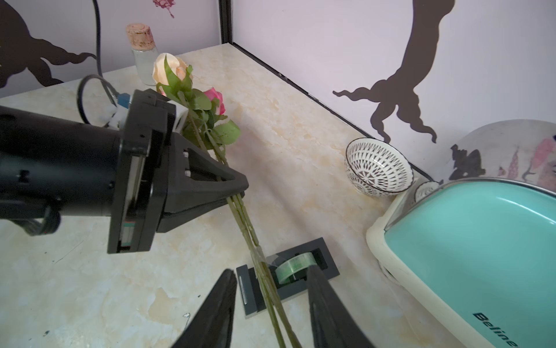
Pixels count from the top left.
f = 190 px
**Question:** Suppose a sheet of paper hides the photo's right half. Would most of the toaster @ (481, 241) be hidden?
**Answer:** yes

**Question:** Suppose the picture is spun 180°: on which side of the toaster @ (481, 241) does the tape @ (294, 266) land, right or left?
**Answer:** right

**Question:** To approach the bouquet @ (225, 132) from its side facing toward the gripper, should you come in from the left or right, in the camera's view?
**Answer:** right

